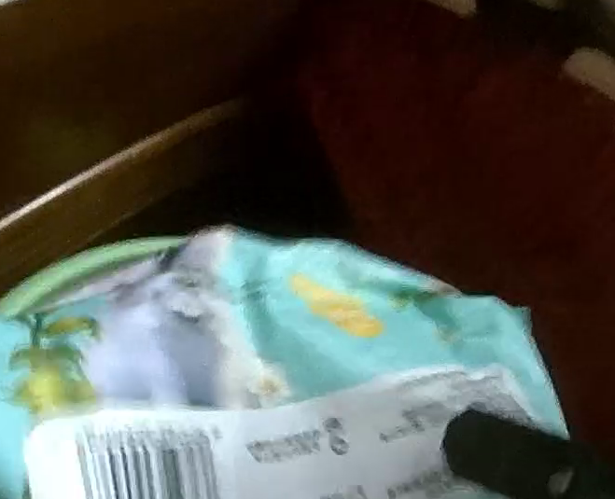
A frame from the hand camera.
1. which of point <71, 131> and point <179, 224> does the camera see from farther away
Point <179, 224> sits farther back.
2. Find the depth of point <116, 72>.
It's roughly 193 mm from the lens.
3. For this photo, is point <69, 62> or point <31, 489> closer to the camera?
It looks like point <31, 489> is nearer.
